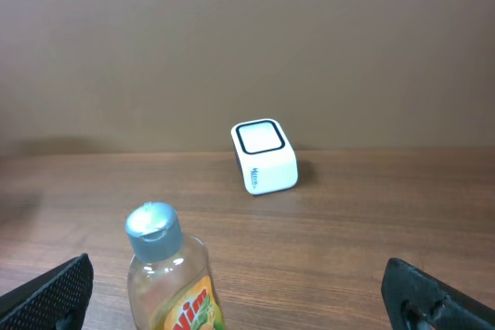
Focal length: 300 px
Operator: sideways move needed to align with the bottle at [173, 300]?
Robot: 4.0 centimetres left, roughly.
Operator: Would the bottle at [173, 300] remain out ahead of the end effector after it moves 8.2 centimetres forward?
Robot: no
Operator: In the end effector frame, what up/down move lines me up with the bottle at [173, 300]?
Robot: I'd say 8.5 centimetres down.
